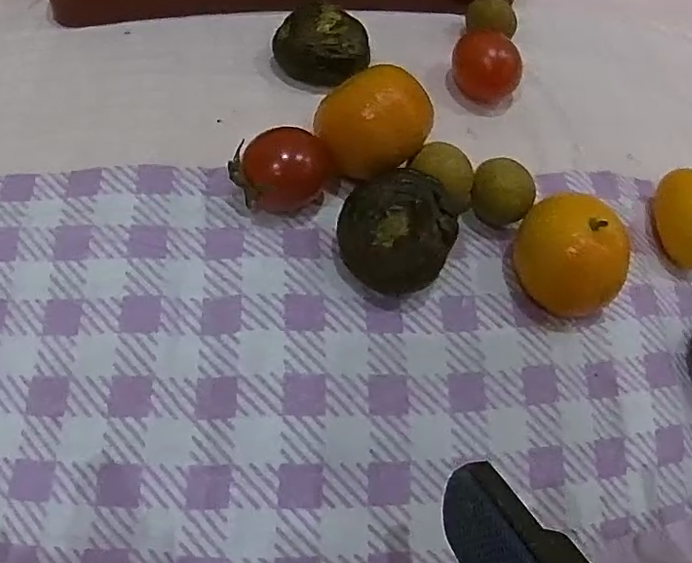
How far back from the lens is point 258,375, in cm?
17.4 cm
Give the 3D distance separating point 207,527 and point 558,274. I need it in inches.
5.1 in
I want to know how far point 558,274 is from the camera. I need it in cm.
18.3 cm
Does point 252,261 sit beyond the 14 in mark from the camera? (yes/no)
no
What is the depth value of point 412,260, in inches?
7.1 in
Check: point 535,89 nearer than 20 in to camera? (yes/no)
yes
